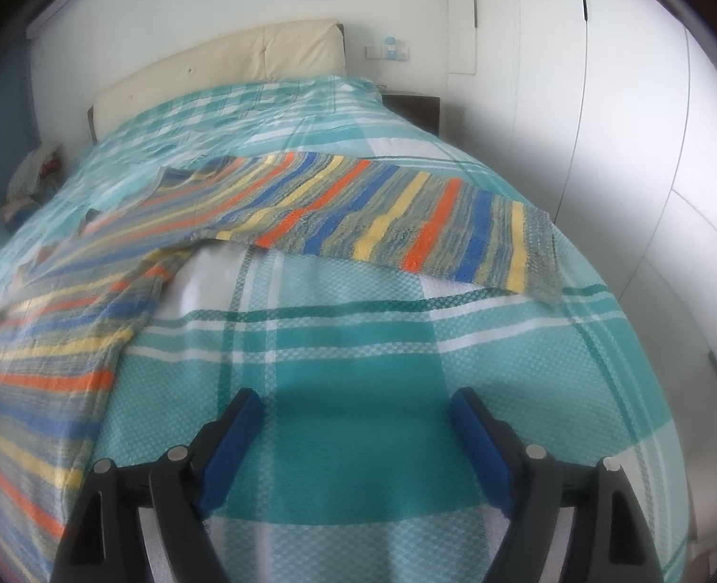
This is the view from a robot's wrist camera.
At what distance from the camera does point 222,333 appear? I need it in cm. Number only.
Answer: 12.6
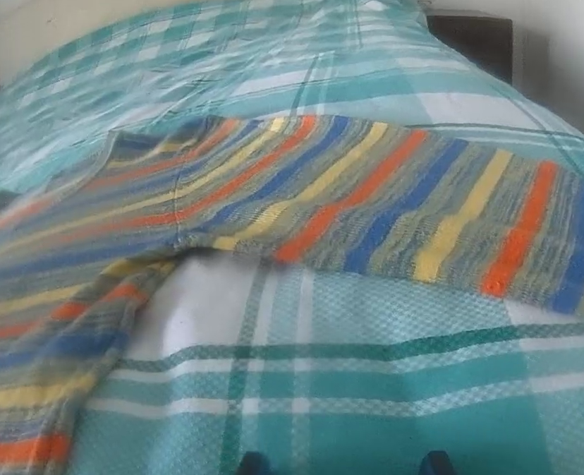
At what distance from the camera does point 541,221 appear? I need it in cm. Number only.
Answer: 17.8
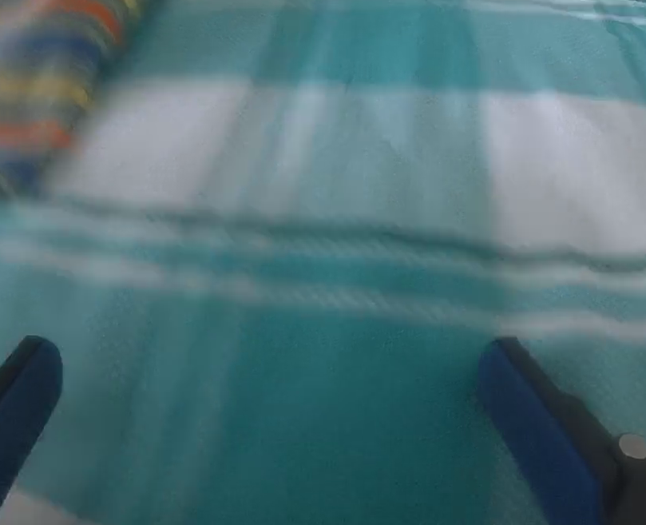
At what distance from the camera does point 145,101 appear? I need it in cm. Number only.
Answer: 18.7
